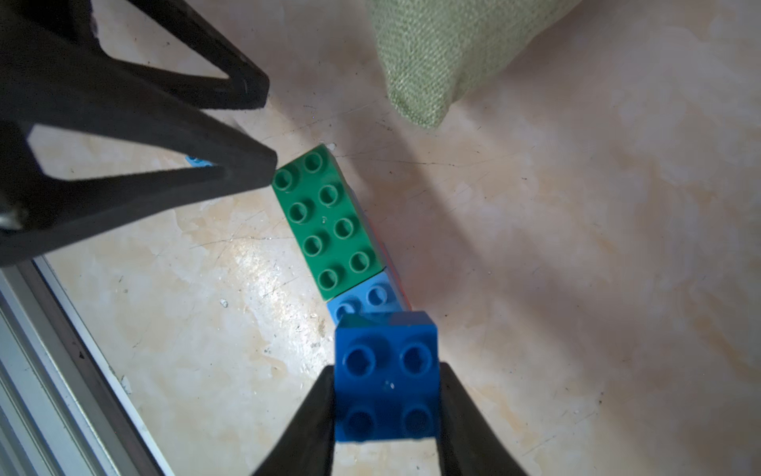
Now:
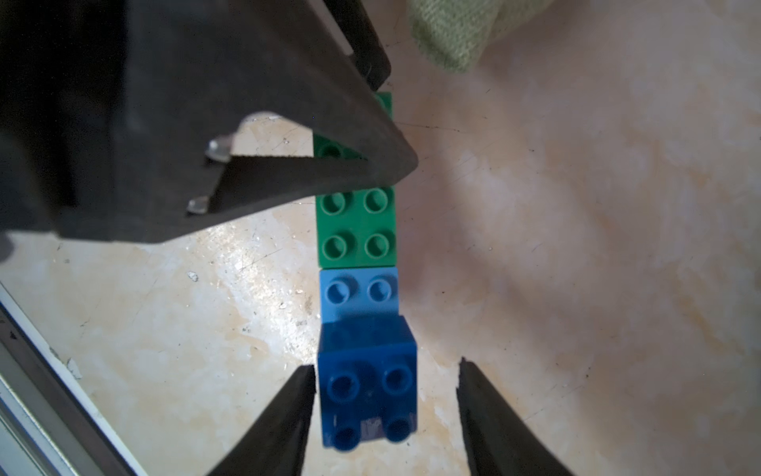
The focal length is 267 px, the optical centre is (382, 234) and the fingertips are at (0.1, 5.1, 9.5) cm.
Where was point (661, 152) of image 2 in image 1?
[658, 174]
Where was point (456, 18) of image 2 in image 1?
[421, 88]
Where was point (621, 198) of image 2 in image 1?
[620, 219]
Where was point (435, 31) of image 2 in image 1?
[408, 97]
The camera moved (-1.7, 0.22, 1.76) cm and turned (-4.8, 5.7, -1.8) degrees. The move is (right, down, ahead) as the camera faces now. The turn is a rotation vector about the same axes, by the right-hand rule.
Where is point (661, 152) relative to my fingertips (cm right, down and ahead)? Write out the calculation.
Match in image 1: (658, 174)
Lens distortion: small
With the camera's turn undone = (658, 174) rotated by (4.8, -5.7, 1.8) degrees = (615, 164)
Shift in x = 615 − 661 = -46 px
Pixels from centre = 615 − 382 = 233 px
Depth = (focal length × move right − pixels from centre × move ahead) ÷ shift = (267 × (-1.7) − 233 × 1.76) ÷ (-46) = (-453.9 − 410.08) ÷ (-46) = -863.98 ÷ (-46) = 18.8 cm
Right of the camera ≈ 19.7 cm
Down from the camera ≈ -5.4 cm
Offset = (right, down, depth) − fingertips = (19.7, -5.4, 18.8) − (0.1, 5.1, 9.5) = (19.6, -10.5, 9.3) cm
Would the fingertips close on that exact spot? no
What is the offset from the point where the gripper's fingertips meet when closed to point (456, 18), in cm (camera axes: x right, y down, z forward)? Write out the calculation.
Match in image 1: (421, 88)
Lens distortion: small
With the camera's turn undone = (421, 88) rotated by (4.8, -5.7, 1.8) degrees = (401, 60)
Shift in x = 401 − 456 = -55 px
Pixels from centre = 401 − 382 = 19 px
Depth = (focal length × move right − pixels from centre × move ahead) ÷ shift = (267 × (-1.7) − 19 × 1.76) ÷ (-55) = (-453.9 − 33.44) ÷ (-55) = -487.34 ÷ (-55) = 8.9 cm
Right of the camera ≈ 2.4 cm
Down from the camera ≈ -6.7 cm
Offset = (right, down, depth) − fingertips = (2.4, -6.7, 8.9) − (0.1, 5.1, 9.5) = (2.3, -11.8, -0.6) cm
Would the fingertips close on that exact spot? no
